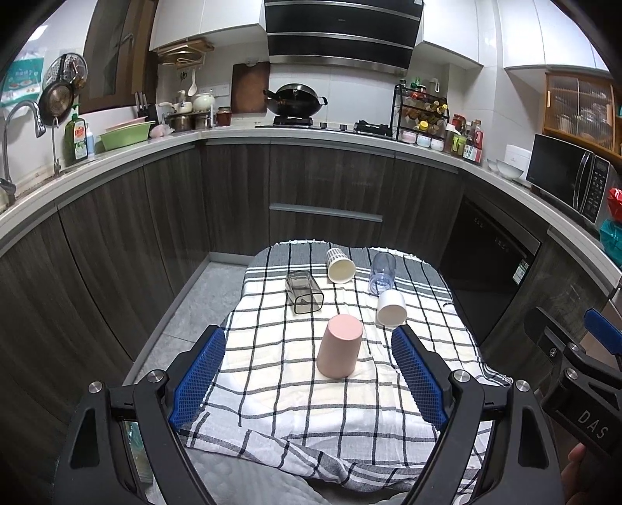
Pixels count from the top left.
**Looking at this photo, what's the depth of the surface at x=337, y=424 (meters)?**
0.324 meters.

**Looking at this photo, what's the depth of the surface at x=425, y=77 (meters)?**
1.090 meters.

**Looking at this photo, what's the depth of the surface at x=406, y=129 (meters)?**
1.168 meters.

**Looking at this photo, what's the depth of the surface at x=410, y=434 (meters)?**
0.298 meters.

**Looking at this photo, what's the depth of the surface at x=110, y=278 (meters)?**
0.595 meters.

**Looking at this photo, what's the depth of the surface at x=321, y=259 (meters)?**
0.717 meters.

